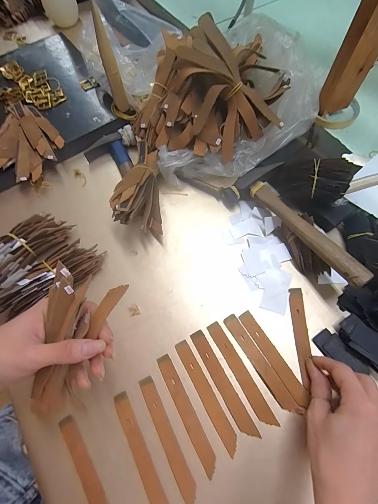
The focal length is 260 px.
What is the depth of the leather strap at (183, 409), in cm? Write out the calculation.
Endpoints: (161, 357), (214, 472)
Actual size ~ 14.1 cm
Apparent size = sqrt((214 - 161)**2 + (472 - 357)**2) = 127 px
Depth = focal length * actual size / apparent size = 260 * 14.1 / 127 = 28.9 cm
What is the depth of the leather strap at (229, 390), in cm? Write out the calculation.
Endpoints: (194, 333), (252, 436)
Actual size ~ 13.7 cm
Apparent size = sqrt((252 - 194)**2 + (436 - 333)**2) = 118 px
Depth = focal length * actual size / apparent size = 260 * 13.7 / 118 = 30.2 cm
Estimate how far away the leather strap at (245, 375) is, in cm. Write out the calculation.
Endpoints: (211, 324), (271, 424)
Actual size ~ 13.7 cm
Apparent size = sqrt((271 - 211)**2 + (424 - 324)**2) = 117 px
Depth = focal length * actual size / apparent size = 260 * 13.7 / 117 = 30.4 cm
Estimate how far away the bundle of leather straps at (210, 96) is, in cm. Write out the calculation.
Endpoints: (132, 126), (282, 126)
Actual size ~ 22.3 cm
Apparent size = 282 - 132 = 150 px
Depth = focal length * actual size / apparent size = 260 * 22.3 / 150 = 38.7 cm
